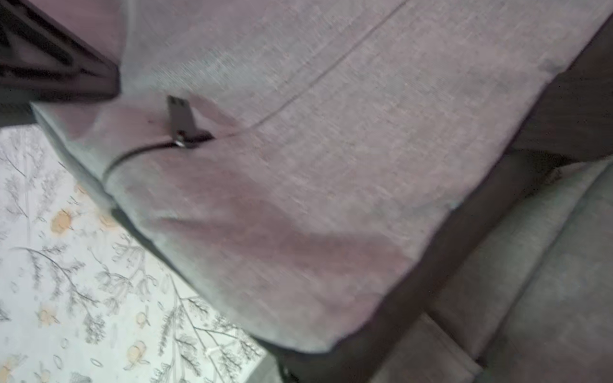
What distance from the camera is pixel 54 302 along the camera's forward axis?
23.9 centimetres

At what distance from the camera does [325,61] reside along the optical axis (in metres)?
0.124

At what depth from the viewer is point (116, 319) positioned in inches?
8.56

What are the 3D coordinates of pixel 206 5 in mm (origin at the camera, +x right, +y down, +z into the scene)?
(-43, -76, 147)

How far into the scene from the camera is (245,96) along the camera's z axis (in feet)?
0.401

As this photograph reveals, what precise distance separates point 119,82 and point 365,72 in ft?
0.315

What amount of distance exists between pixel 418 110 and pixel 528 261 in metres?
0.065

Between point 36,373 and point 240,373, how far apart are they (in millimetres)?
155

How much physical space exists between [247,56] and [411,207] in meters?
0.085

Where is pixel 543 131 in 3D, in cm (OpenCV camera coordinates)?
(7.2, -1.7, 9.5)

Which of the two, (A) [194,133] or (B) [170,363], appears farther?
(B) [170,363]

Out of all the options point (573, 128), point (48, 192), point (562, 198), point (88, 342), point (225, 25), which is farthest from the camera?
point (48, 192)

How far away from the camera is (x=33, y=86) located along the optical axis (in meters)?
0.109

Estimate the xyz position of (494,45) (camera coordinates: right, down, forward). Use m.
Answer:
(0.067, -0.048, 0.114)

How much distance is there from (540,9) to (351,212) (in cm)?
10.2

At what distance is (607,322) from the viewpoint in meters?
0.091

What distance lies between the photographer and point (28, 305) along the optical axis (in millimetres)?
246

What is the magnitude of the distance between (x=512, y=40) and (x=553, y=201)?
56mm

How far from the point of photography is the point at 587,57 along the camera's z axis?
0.106m

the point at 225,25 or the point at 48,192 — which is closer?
the point at 225,25

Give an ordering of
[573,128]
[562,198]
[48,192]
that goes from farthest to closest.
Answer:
1. [48,192]
2. [562,198]
3. [573,128]

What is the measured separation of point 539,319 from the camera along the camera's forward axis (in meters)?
0.103

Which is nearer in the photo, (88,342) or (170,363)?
(170,363)
